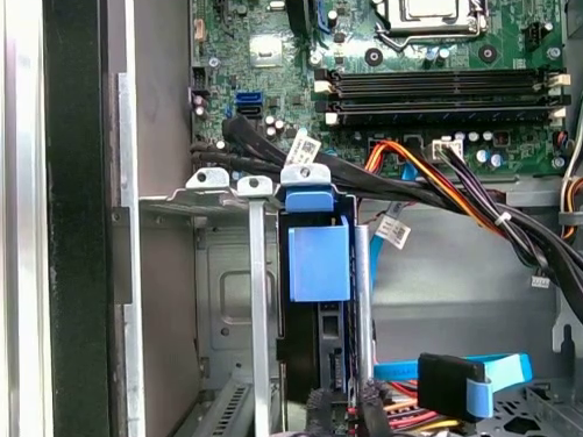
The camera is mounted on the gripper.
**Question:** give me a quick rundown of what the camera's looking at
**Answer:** It's looking down into an open desktop computer case, with a green circuit board at the top and a metal drive cage area below. A blue plastic part sits in the middle of the cage, and bundles of black, orange, yellow and red wires run across the right side. Another black connector with a blue tab and a flat blue cable are near the bottom right.

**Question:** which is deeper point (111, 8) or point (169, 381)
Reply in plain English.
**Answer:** Point (169, 381) lies farther out.

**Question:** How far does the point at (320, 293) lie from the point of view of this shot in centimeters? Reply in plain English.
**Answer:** Roughly 16.1 cm.

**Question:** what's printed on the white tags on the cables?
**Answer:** They have small dark printing that includes a square, QR-style code, but it's too small to read.

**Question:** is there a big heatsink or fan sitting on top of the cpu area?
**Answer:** No, the processor area is uncovered, with no heatsink or fan on it.

